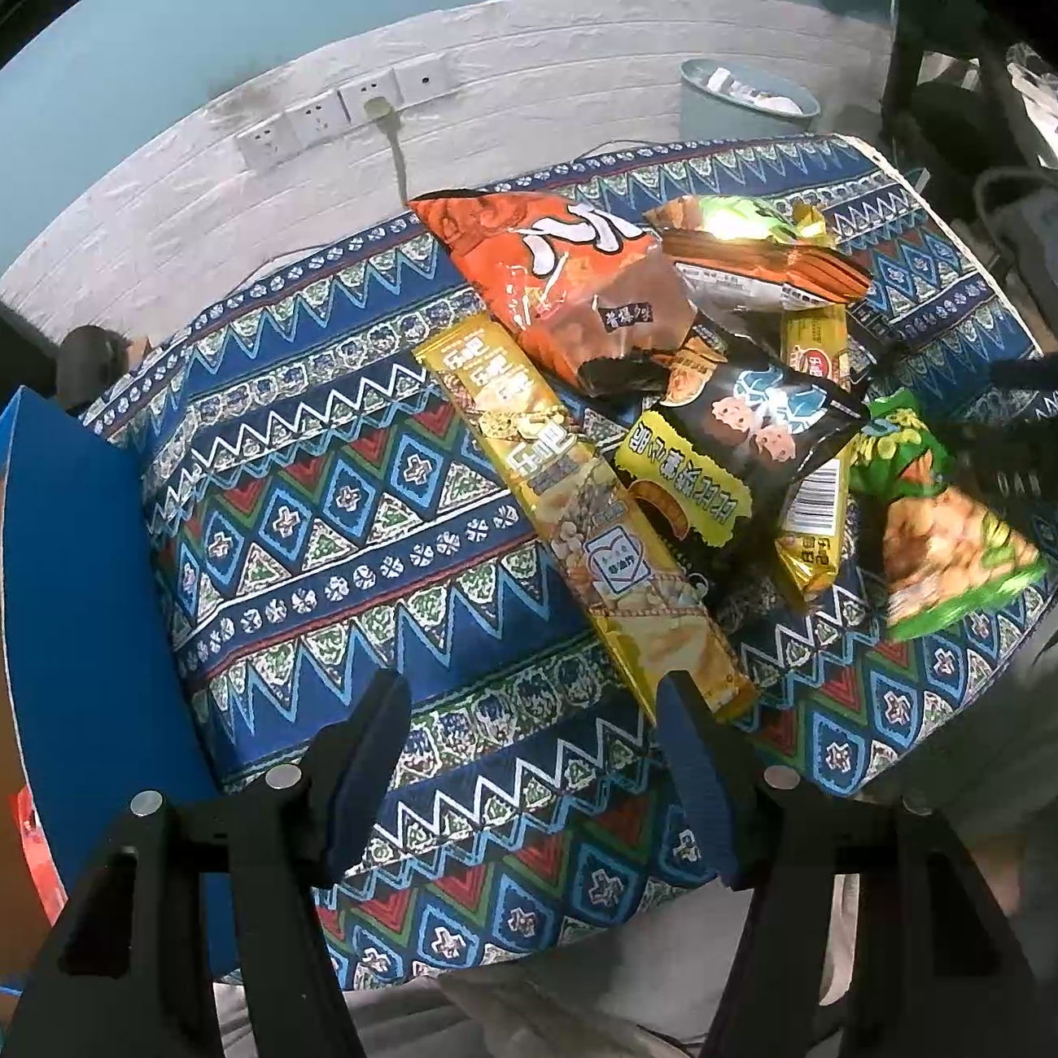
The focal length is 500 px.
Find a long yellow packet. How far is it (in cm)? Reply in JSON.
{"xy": [648, 615], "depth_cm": 17.8}
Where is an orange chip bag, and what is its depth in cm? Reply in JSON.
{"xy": [589, 295], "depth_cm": 19.2}
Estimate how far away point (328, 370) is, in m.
0.248
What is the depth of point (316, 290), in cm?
25.7
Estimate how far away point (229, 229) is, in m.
0.595
